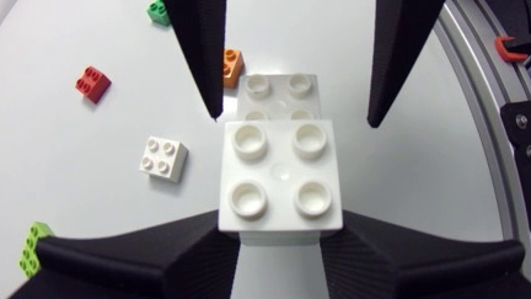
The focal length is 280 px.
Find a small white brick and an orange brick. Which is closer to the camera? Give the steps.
Small white brick: at (164, 156), depth ~ 21.4 cm
Orange brick: at (232, 54), depth ~ 24.2 cm
Compare the depths: 21.4 < 24.2
Answer: small white brick
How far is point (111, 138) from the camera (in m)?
0.245
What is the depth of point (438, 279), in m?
0.036
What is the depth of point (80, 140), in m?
0.247
